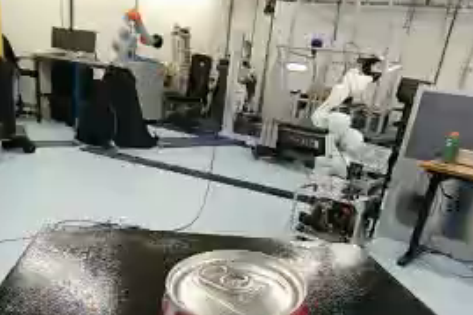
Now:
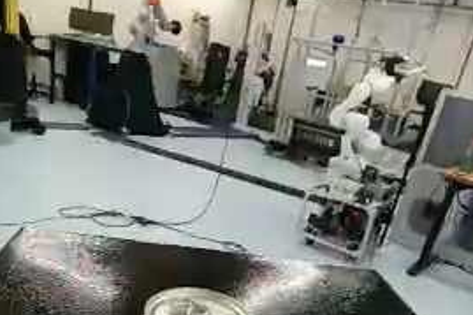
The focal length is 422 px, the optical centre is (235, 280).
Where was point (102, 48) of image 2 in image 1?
[86, 65]
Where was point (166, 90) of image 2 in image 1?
[151, 103]
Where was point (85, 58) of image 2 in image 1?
[70, 76]
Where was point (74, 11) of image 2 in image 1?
[56, 31]
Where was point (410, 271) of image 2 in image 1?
[400, 262]
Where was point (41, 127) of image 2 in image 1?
[31, 146]
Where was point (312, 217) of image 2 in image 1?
[302, 216]
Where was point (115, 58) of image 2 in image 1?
[99, 74]
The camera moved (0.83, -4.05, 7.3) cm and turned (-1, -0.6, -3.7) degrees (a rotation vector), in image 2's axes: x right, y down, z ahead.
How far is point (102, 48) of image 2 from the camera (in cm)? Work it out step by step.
Same point in image 1: (86, 65)
Lens distortion: small
Corrected for the turn = (86, 65) rotated by (1, 0.6, 3.7) degrees = (104, 47)
Shift in x = 104 - 102 = 2 px, too small to triangulate
Depth by eye ≈ 582.2 cm
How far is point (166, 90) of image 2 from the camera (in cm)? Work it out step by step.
Same point in image 1: (151, 103)
Lens distortion: small
Corrected for the turn = (151, 103) rotated by (1, 0.6, 3.7) degrees = (167, 90)
Shift in x = 167 - 166 = 1 px, too small to triangulate
Depth by eye ≈ 708.2 cm
